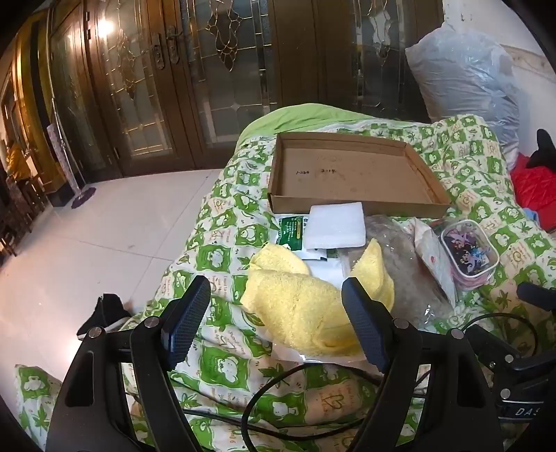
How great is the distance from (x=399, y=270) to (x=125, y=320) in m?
0.783

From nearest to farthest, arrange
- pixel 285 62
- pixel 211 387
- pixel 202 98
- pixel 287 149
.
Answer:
pixel 211 387, pixel 287 149, pixel 285 62, pixel 202 98

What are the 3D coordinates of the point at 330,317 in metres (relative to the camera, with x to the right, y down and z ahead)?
(0.036, 0.059, 0.126)

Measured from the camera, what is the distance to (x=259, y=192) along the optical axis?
0.337m

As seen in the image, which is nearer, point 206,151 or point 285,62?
point 285,62

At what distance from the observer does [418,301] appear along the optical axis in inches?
5.90

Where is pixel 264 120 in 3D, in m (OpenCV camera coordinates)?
(-0.028, -0.286, 0.526)

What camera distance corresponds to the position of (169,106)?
3.598 ft

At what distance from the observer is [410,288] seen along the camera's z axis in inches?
6.58

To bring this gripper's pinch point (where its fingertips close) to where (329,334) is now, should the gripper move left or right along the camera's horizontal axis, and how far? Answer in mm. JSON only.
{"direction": "right", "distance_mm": 34}

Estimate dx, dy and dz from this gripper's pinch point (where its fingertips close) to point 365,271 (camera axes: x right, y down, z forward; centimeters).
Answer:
(7.0, 0.0, 2.2)

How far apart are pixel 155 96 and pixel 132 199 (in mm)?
707

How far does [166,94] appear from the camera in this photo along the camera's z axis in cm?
103.5

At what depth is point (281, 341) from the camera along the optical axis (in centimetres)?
13.7

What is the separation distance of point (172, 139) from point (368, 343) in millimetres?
1547

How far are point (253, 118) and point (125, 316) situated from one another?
1183mm

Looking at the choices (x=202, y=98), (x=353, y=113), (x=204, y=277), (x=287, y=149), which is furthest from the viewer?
(x=202, y=98)

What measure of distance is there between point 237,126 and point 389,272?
124.2 cm

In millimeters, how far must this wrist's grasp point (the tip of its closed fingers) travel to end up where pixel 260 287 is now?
42

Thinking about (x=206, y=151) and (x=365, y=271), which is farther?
(x=206, y=151)

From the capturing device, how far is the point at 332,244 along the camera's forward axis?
0.697ft

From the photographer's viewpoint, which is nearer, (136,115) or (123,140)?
(136,115)

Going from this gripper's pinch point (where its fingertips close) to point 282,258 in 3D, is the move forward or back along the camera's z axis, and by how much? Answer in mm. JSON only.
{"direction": "forward", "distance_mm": 97}

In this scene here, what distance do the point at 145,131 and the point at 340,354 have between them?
1.673m

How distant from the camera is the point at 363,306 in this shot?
8.3cm

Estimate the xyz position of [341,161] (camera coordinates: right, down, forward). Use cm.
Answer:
(12.8, -12.4, 38.5)

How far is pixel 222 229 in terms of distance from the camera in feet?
0.910
